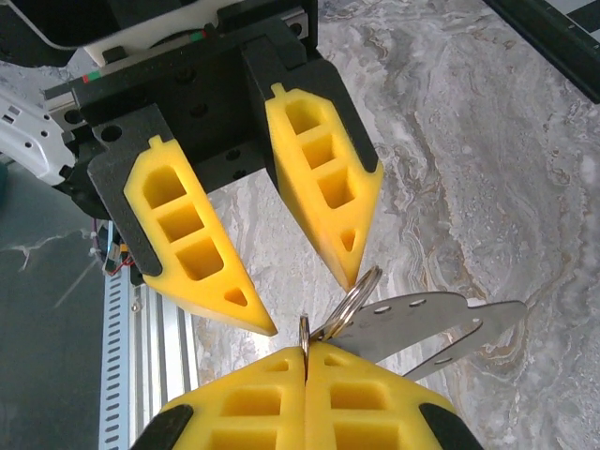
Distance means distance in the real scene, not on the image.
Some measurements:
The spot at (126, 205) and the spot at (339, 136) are 6.6 cm apart.
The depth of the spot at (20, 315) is 53.1 cm.
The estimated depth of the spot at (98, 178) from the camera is 10.3 cm.
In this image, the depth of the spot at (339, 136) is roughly 11.4 cm.
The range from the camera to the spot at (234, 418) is 6.0 cm.
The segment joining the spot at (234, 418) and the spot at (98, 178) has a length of 7.8 cm.
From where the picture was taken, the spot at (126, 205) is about 10.2 cm away.
